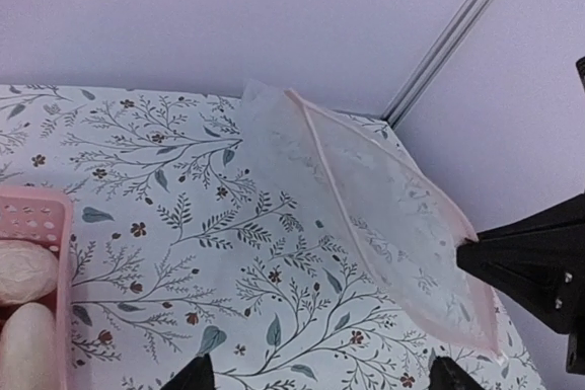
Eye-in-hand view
Q: Is the gripper located right or left of the food located at (27, 266) in the camera view?
A: right
Q: Assuming the gripper stays put, which way should the pink basket located at (34, 215) be moved to align with it? Answer left or right.
A: right
Q: Does a 5cm forward stroke of the gripper carry the fingertips past the food located at (27, 266)? Answer yes or no.
A: no
